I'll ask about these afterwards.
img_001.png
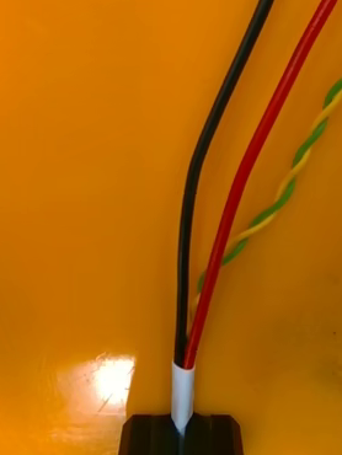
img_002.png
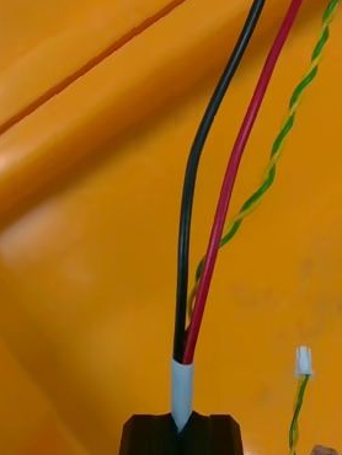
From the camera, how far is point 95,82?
about 17.5 centimeters
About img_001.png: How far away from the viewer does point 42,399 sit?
about 10.2 centimeters
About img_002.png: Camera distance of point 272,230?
about 24.7 centimeters
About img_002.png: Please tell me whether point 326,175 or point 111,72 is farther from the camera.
point 326,175
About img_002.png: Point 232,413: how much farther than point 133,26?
about 10.1 centimeters
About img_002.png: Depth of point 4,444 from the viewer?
about 24.0 centimeters
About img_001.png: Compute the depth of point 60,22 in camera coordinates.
about 7.2 centimeters
